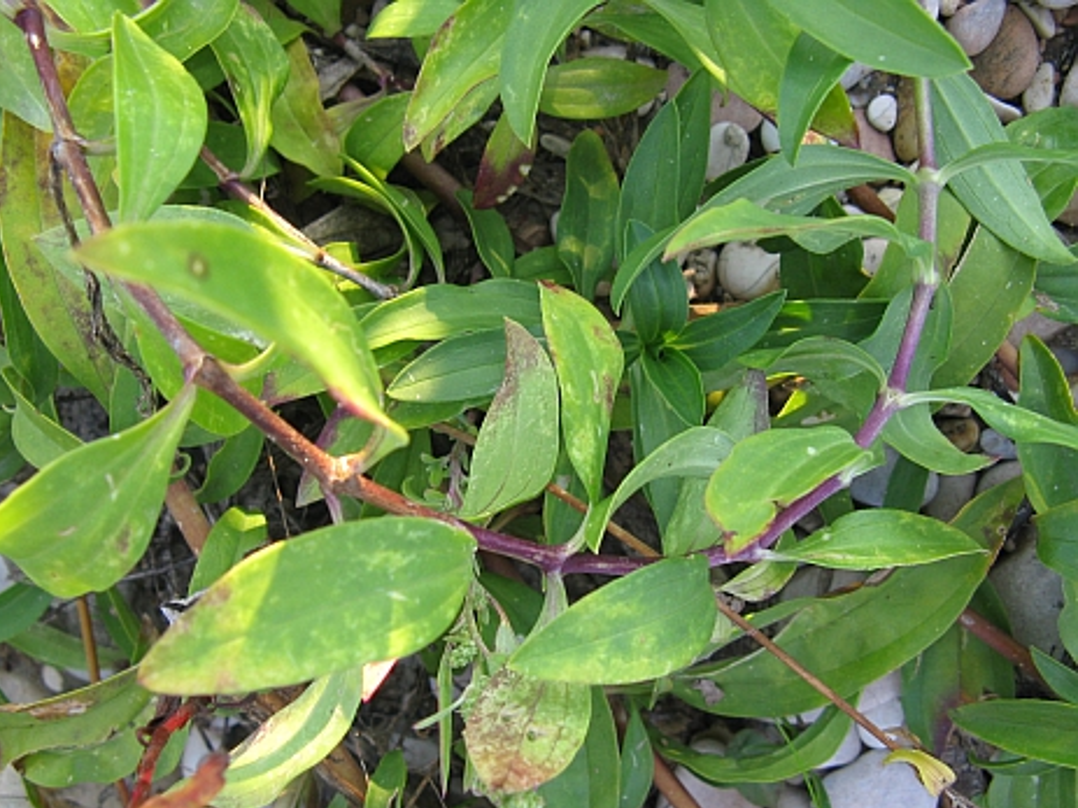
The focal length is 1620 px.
Input: Which is the closer of the two, pixel (x=806, y=688) or pixel (x=154, y=80)?
Output: pixel (x=154, y=80)
Input: In three-dimensional space, how far apart are pixel (x=154, y=80) and the green leaf near (x=855, y=627)? (Unit: cm) A rough figure will do. Number only.
Output: 15
Input: Distance, pixel (x=692, y=336) to pixel (x=806, y=688)? (Unit: cm) A rough figure will do. Number only.
Output: 7
Input: Depth estimate for the green leaf near (x=855, y=627), please. (Unit: cm) A rough figure will do. Number only.
Output: 29
Input: How far from the camera would you say pixel (x=601, y=376) is? (Unit: cm) A rough figure will do. Number only.
Output: 25
Input: distance camera pixel (x=692, y=336)
(Unit: cm) A rough figure will do. Number only.
Output: 27
